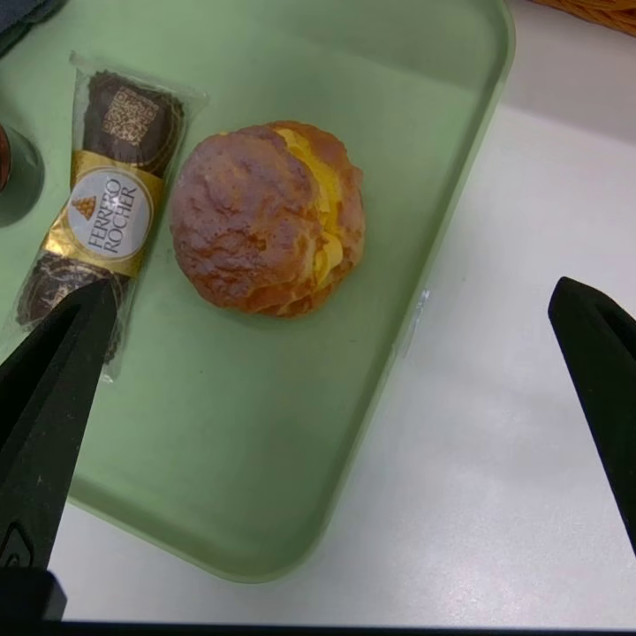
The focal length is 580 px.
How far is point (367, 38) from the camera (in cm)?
25.2
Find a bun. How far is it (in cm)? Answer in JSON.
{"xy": [259, 220], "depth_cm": 19.2}
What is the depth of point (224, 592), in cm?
24.4
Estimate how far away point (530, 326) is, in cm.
23.4
